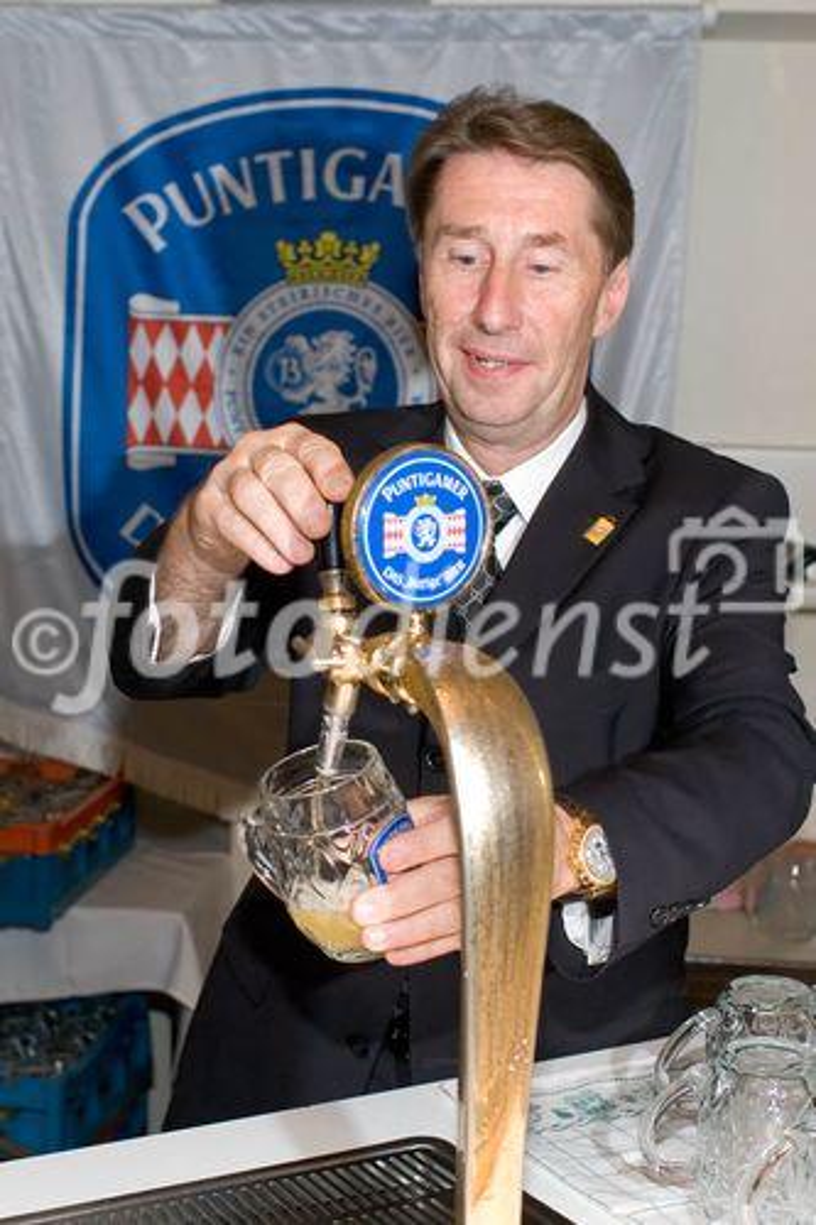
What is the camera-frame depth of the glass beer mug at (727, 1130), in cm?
125.8
